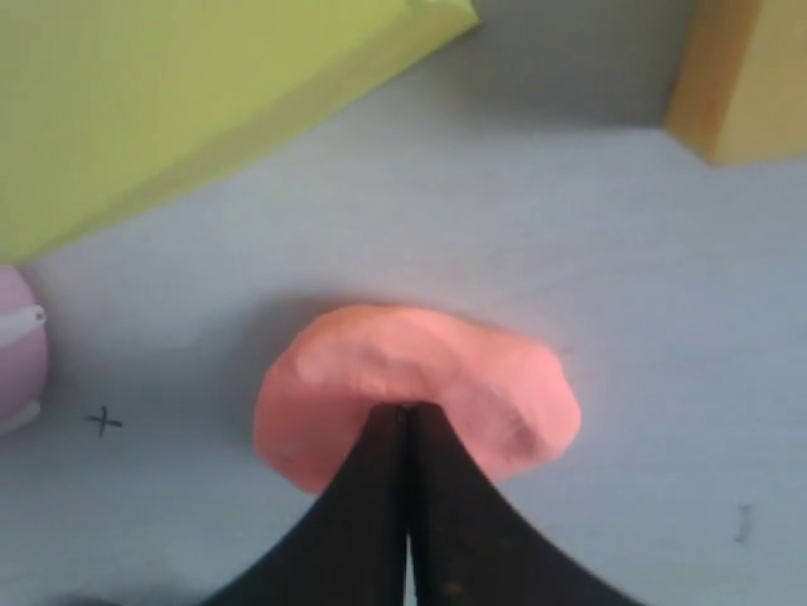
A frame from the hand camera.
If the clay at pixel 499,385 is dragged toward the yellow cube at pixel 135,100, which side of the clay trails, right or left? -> right
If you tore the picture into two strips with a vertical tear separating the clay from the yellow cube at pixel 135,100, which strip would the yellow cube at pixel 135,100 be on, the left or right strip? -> left
